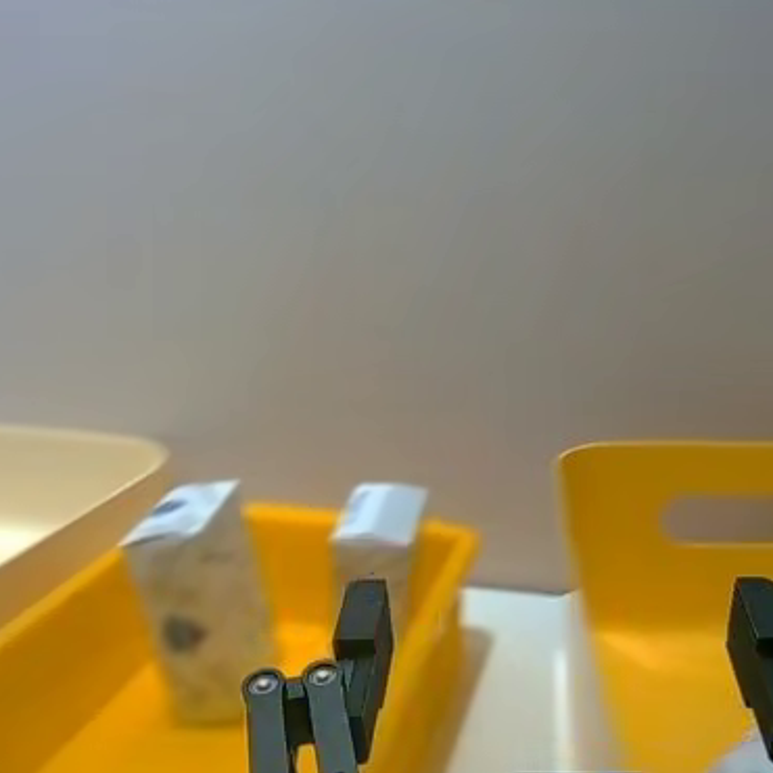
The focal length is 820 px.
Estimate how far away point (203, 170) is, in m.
0.474
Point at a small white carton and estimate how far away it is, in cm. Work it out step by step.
Position in the image: (189, 556)
Opposite edges: (173, 492), (232, 719)
Apparent span = √((232 - 173)² + (719 - 492)²) = 235 px
True span ≈ 11.0 cm
Depth = focal length × true span / apparent span = 820 × 11.0 / 235 = 38.4 cm
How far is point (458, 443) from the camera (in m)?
0.503
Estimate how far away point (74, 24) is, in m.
0.459
